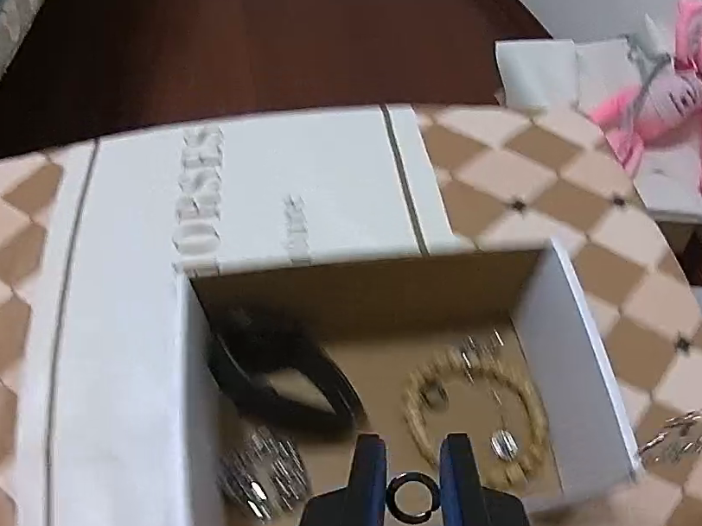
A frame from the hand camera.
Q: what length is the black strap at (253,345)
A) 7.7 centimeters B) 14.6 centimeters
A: A
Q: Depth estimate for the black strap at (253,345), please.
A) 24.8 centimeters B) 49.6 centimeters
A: A
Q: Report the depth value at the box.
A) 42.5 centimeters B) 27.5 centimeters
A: B
